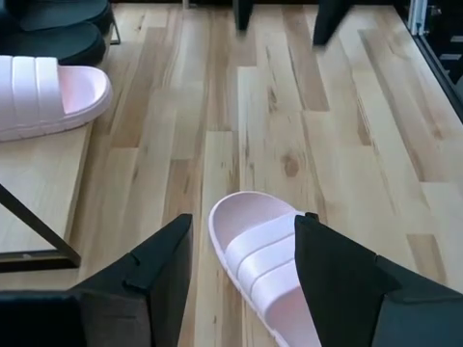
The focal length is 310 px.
Question: The textured strap at (21, 78) sits on which side of the fingers, left or right?
Answer: Left.

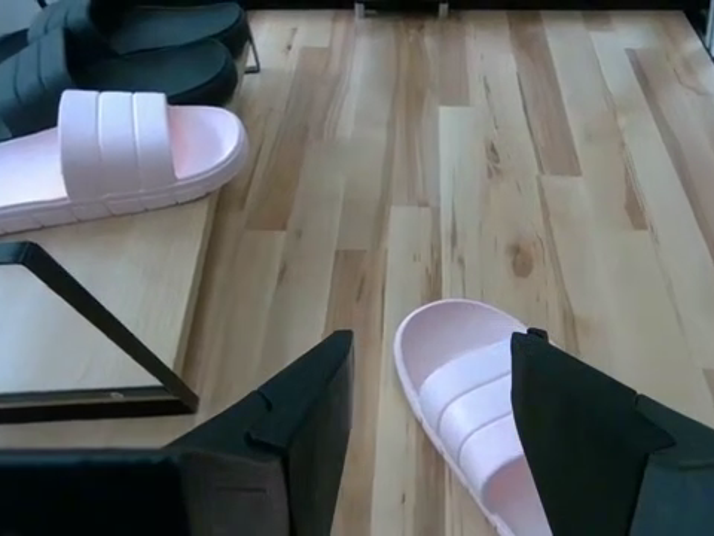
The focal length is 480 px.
Question: The textured strap at (113, 124) sits on which side of the fingers, left or right?
Answer: Left.

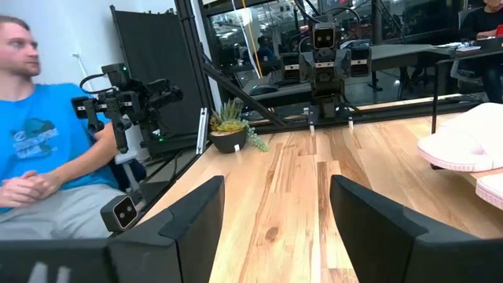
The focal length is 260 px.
Question: The pink slide at (464, 148) sits on which side of the fingers, left or right?
Answer: Right.

